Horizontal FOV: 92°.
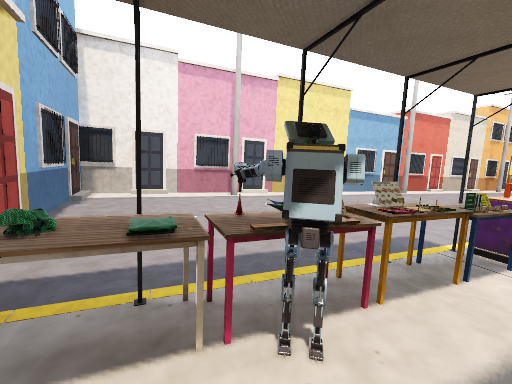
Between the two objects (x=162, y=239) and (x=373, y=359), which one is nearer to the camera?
(x=162, y=239)

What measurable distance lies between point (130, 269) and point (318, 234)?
2.350 m

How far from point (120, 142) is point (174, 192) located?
8.053 feet

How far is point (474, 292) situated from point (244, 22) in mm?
3518

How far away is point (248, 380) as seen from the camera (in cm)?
145.9

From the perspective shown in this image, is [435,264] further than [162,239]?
Yes

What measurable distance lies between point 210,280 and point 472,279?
3095 millimetres

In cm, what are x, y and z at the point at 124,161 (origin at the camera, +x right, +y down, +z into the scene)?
(-451.5, -104.7, 855.1)

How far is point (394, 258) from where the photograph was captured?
3540 millimetres

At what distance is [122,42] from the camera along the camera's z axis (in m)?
8.063

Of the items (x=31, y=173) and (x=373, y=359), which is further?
(x=31, y=173)

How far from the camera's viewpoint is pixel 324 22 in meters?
2.019

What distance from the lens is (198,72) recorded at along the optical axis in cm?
913.4

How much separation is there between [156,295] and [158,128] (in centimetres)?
771.1

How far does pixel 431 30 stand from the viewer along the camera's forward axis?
81.23 inches

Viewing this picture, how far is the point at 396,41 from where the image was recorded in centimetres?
226.8

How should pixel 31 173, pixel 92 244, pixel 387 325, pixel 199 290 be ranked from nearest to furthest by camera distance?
pixel 92 244 → pixel 199 290 → pixel 387 325 → pixel 31 173

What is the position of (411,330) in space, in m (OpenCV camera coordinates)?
(1.237, 1.101, 1.980)

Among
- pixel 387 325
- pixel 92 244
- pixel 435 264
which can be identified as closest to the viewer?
pixel 92 244

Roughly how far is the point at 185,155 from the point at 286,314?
8.434 metres

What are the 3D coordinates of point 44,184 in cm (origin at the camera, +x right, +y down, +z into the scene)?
(-441.1, -15.6, 519.4)

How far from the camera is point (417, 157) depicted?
14355mm

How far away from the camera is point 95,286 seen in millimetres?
2423
